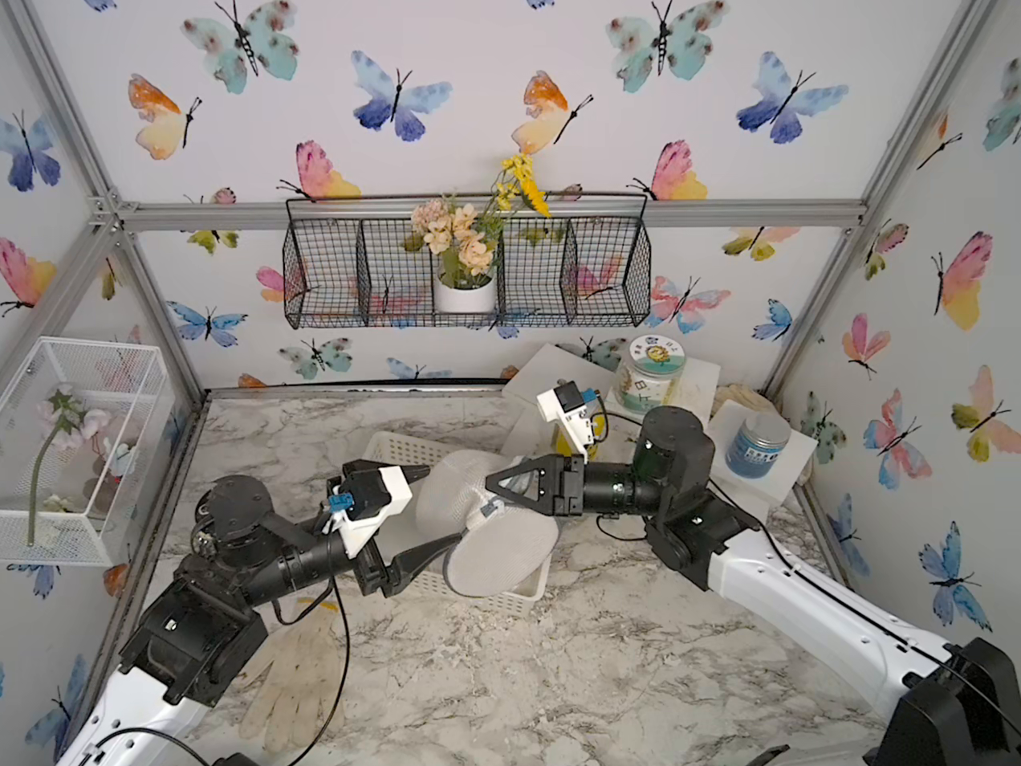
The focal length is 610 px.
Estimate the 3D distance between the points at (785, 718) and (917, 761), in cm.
46.4
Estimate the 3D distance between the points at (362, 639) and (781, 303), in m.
0.95
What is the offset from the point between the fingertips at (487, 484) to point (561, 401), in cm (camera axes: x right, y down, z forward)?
8.0, -9.1, -0.9
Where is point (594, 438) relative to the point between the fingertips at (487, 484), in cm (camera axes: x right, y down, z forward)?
11.8, -5.1, 0.0
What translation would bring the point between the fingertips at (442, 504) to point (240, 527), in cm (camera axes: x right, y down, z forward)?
-14.6, 0.4, -14.3
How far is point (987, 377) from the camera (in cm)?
75.3
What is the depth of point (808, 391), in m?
1.16
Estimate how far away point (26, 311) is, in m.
0.79
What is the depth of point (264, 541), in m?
0.47
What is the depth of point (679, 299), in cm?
112.2
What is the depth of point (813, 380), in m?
1.20
